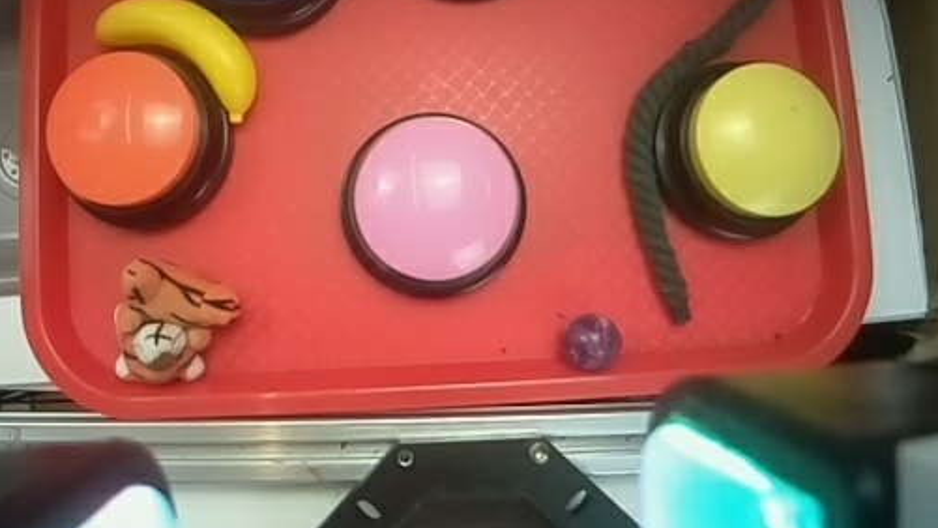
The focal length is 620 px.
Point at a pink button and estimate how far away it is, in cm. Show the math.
Location: (435, 191)
Opposite edges: (433, 115), (433, 294)
Size in the image = 294 - 115 = 179 px
True size ≈ 8.2 cm
Distance = focal length * true size / size in the image = 620 * 8.2 / 179 = 28.4 cm
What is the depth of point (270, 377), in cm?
29.9
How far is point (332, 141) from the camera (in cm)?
30.8
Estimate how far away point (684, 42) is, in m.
0.310
